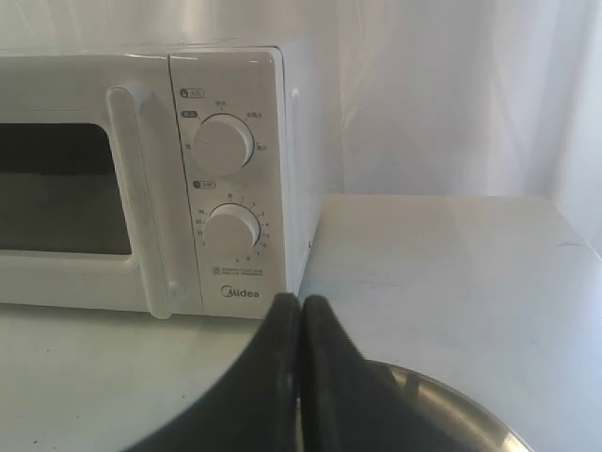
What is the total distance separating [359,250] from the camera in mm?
620

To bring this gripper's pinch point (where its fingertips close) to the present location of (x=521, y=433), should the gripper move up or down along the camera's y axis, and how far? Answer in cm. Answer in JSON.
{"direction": "down", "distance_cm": 13.2}

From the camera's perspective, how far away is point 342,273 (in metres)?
0.563

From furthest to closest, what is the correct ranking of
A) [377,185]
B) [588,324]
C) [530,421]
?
[377,185]
[588,324]
[530,421]

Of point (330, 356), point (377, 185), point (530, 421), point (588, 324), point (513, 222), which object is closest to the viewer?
point (330, 356)

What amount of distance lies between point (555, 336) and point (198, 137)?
375mm

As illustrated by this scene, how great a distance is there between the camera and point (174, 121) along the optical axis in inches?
14.38

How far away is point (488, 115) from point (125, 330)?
0.680 m

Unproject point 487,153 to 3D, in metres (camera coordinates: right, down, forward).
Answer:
(0.342, -0.096, 0.849)

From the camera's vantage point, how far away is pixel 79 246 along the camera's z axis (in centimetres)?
45.6

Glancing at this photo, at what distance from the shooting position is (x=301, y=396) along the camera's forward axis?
9.9 cm

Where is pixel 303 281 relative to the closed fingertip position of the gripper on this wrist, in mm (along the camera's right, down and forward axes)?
(5, 56, 428)

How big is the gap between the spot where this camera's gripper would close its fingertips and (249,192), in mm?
272

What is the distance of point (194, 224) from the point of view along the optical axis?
1.315 ft

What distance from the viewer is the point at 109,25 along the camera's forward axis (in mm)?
837

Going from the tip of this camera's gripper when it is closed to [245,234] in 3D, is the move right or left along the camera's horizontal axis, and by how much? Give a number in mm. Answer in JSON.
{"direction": "left", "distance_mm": 46}

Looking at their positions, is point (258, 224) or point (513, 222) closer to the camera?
point (258, 224)

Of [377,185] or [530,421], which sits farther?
[377,185]

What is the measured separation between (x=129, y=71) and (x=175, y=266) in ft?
0.566

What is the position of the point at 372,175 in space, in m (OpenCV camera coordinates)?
(0.142, -0.060, 0.901)

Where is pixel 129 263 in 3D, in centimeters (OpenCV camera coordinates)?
(-16.0, 5.3, 43.6)

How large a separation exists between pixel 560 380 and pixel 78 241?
45.0 cm

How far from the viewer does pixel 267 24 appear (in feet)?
2.644

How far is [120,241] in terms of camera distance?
444mm

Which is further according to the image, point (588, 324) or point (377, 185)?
point (377, 185)

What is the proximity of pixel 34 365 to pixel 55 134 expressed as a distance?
0.209 meters

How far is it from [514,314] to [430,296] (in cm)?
8.3
